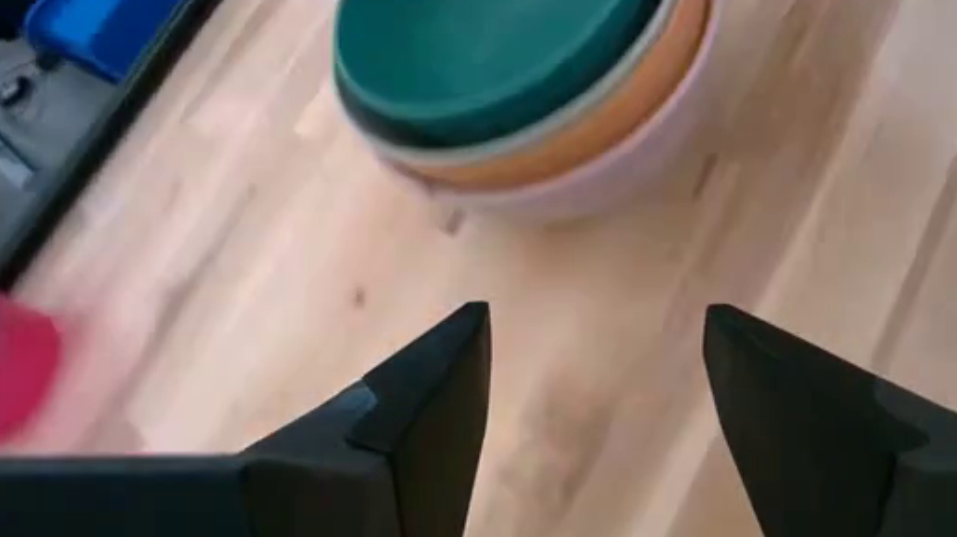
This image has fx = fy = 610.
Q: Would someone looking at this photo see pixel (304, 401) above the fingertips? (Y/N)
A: N.
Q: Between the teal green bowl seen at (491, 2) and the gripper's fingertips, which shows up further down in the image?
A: The gripper's fingertips.
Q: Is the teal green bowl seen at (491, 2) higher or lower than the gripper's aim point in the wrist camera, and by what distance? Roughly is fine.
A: 6 centimeters up.
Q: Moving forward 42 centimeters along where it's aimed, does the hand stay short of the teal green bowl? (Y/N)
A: N.
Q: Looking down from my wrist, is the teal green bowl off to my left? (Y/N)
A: Y.
